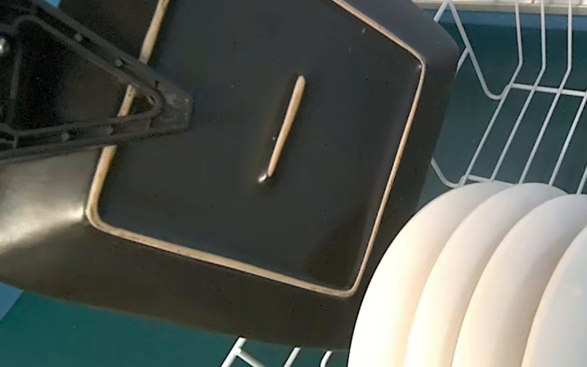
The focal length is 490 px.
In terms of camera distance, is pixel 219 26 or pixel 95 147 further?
pixel 219 26

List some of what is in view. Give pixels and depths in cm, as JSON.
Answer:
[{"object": "square plate", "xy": [254, 141], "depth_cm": 24.5}]

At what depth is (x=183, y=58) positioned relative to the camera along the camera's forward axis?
0.230m

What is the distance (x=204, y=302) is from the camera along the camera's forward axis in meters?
0.248

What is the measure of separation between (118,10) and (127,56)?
0.067 feet

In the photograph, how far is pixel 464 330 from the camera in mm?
198

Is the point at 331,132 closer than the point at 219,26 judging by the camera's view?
No

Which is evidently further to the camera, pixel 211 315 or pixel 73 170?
pixel 211 315

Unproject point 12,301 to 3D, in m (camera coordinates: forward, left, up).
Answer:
(0.768, 0.373, -0.155)

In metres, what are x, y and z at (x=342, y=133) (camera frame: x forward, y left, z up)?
(0.258, -0.028, 0.025)

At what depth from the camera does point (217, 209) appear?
0.241 metres

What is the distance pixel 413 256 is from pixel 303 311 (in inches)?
2.71

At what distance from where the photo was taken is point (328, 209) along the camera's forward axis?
25.9 centimetres

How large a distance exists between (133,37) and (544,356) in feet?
0.681

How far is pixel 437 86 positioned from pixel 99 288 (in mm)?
197

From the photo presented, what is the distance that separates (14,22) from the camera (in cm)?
19.5

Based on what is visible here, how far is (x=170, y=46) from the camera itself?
22.7 centimetres

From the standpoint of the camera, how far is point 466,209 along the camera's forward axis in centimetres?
23.7
